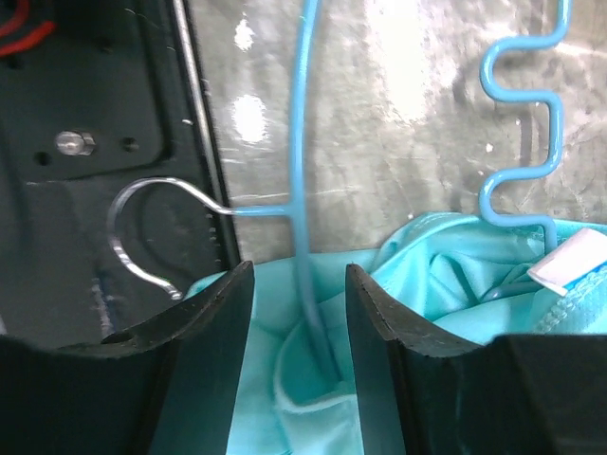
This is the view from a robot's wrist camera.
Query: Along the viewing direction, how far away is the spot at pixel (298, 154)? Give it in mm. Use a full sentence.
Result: Relative to the camera, the spot at pixel (298, 154) sits at a depth of 165 millimeters.
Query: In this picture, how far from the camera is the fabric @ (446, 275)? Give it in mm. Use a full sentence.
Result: The distance from the camera to the fabric @ (446, 275) is 161 millimeters.
